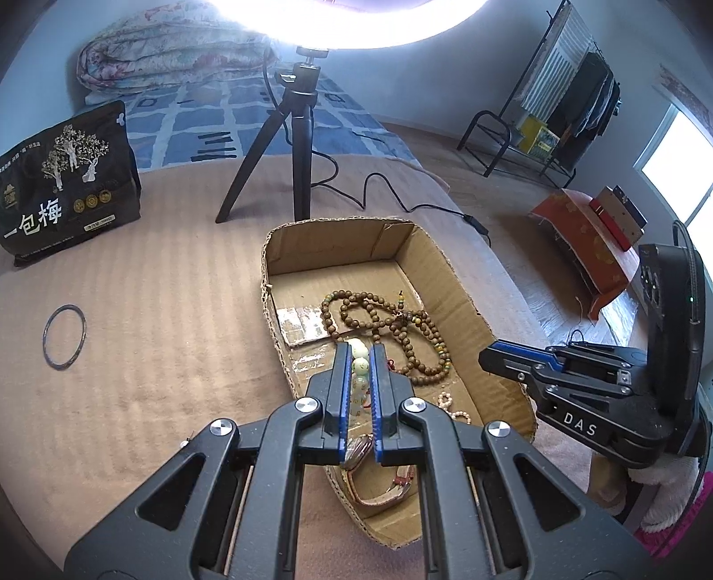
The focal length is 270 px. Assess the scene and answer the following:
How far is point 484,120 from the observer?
158.4 cm

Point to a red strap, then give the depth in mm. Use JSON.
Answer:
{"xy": [379, 486], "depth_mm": 172}

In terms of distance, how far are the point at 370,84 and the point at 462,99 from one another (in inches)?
29.47

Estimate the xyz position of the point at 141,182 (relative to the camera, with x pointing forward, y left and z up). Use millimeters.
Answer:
(286, 311, 142)

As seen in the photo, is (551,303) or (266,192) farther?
(551,303)

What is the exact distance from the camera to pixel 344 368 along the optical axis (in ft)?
0.331

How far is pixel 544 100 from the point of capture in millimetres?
1225

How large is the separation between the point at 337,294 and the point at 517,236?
1.269m

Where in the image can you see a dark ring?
(65, 330)

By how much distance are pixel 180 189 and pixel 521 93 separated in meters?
1.874

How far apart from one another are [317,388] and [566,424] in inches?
4.82

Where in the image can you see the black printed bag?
[67, 179]

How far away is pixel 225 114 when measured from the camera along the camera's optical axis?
0.496 meters

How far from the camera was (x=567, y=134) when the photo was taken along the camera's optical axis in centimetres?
151.4

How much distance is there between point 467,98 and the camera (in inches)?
62.48

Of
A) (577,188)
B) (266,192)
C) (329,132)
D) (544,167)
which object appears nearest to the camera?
(266,192)

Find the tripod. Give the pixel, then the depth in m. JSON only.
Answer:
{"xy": [303, 143], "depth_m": 0.230}

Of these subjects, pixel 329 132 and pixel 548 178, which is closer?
pixel 329 132

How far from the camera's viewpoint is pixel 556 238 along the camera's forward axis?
1282mm

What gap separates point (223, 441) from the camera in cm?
5.9

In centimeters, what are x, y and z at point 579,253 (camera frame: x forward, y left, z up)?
(115.0, -122.3, 15.6)

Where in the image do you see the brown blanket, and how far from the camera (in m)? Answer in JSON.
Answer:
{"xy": [156, 312], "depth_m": 0.207}
